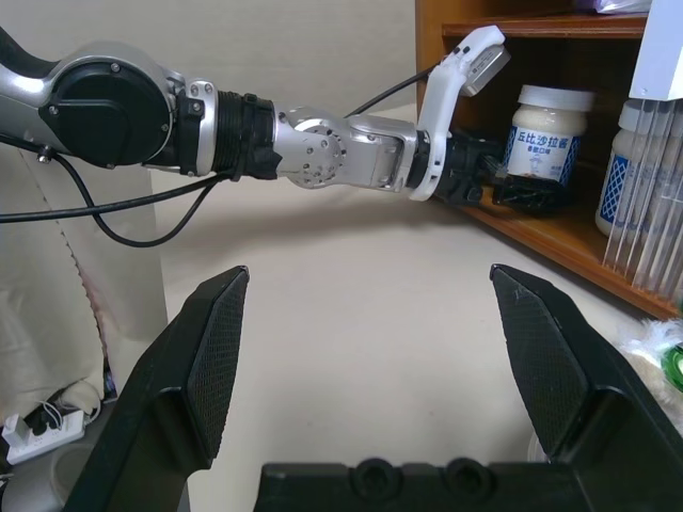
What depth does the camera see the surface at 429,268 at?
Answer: About 34.4 centimetres
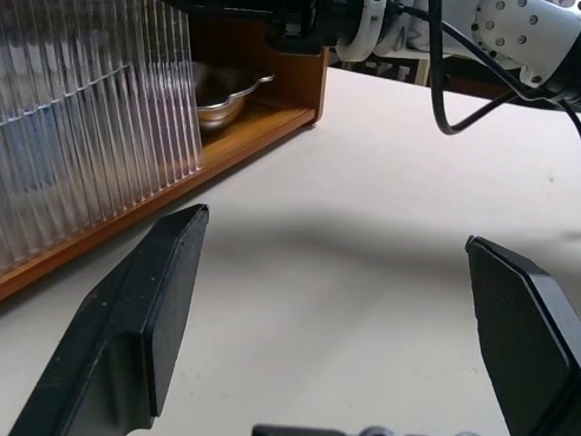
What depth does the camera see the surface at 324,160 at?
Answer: About 42.9 centimetres
